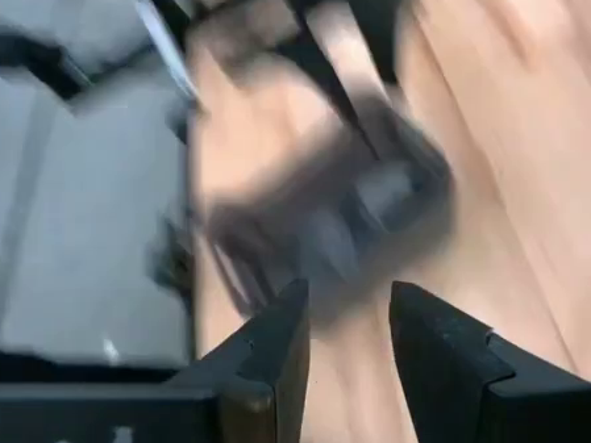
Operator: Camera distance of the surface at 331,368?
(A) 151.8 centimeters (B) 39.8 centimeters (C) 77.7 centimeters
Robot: B
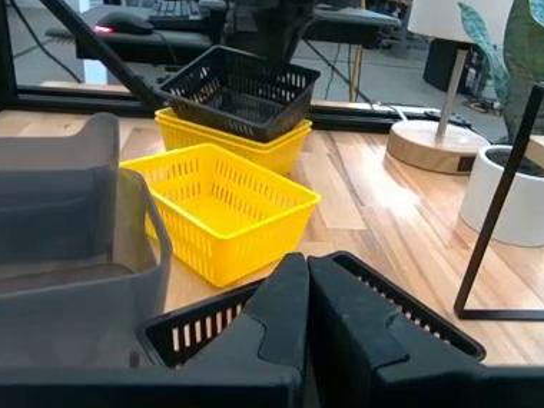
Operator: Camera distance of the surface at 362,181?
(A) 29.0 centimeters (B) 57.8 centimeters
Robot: B
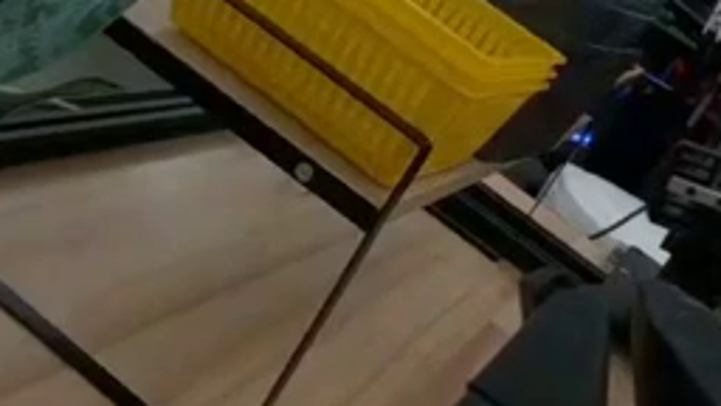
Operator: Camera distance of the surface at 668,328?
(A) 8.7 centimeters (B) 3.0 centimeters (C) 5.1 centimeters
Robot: A
